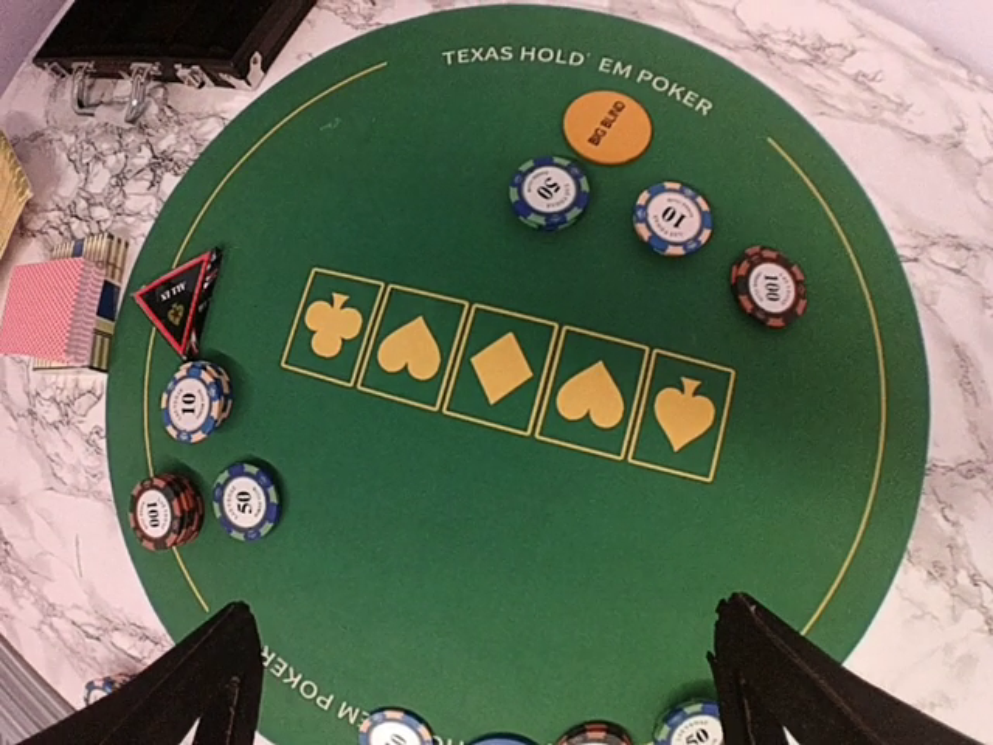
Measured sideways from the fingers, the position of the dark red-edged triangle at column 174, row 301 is 0.178 m left.
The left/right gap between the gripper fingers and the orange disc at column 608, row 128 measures 0.069 m right.
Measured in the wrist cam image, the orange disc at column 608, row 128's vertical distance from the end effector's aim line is 0.089 m up.
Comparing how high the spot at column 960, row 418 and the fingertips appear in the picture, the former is higher.
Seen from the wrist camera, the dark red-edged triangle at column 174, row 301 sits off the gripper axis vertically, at 0.003 m up.
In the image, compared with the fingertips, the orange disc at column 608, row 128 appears higher.
